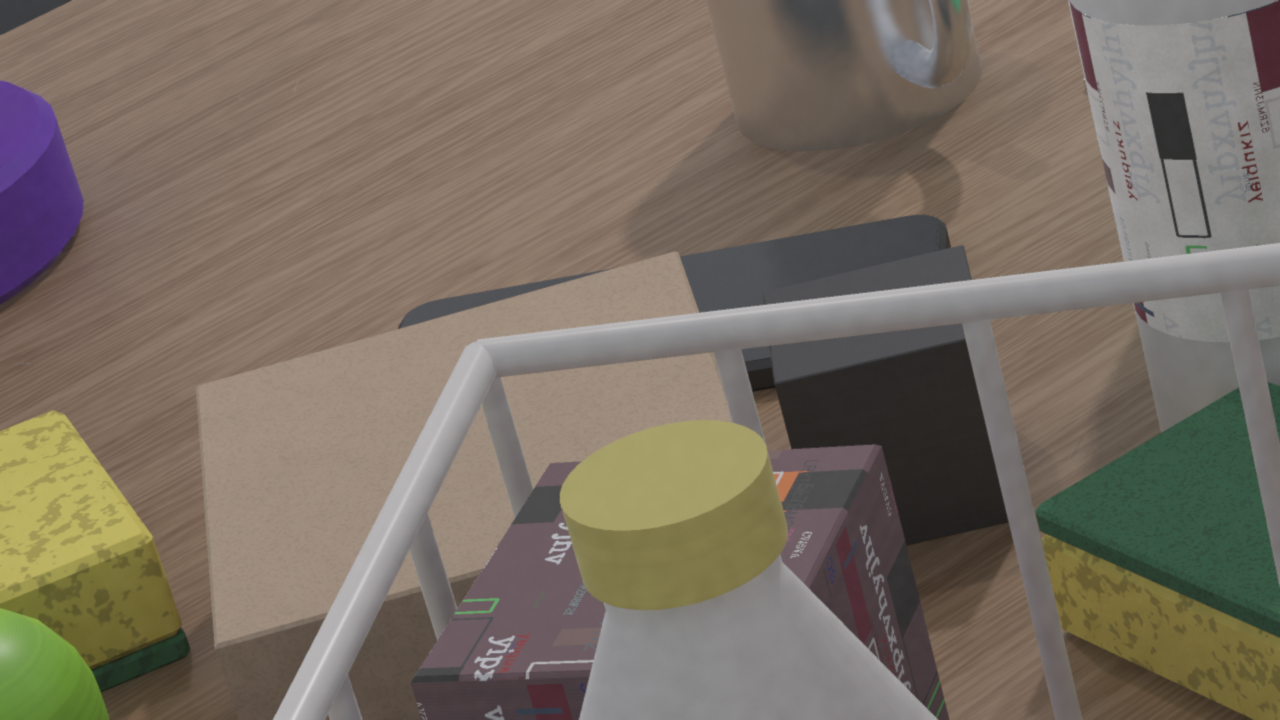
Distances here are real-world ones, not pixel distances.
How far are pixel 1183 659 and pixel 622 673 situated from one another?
0.276 meters

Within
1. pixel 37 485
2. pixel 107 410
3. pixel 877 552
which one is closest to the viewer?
pixel 877 552

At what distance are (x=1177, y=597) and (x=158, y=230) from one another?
44.5 cm

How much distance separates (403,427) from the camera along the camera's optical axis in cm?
91.6

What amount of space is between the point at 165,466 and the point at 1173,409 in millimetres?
278

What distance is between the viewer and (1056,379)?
38.23 inches

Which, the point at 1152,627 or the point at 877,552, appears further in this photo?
the point at 1152,627

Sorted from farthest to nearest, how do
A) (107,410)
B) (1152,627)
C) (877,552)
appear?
1. (107,410)
2. (1152,627)
3. (877,552)

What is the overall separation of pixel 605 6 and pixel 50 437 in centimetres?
31.6

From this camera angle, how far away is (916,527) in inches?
36.07

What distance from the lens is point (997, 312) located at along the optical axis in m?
0.740

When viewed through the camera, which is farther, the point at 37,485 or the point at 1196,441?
the point at 37,485

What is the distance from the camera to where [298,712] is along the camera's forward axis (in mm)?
665

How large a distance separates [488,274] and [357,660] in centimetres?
26.4

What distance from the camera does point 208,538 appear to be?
35.12 inches

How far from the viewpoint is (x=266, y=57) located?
1.288 m

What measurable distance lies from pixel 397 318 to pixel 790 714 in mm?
527

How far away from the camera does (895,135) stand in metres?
1.118

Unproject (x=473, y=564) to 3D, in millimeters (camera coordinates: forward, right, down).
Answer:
(851, -34, 42)

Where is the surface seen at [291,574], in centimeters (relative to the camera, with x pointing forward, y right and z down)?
(86.7, -7.3, 4.5)

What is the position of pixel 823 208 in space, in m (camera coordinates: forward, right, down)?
(1.088, 0.049, -0.040)

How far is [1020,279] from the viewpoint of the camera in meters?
0.738

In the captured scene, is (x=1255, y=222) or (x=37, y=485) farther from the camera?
(x=37, y=485)
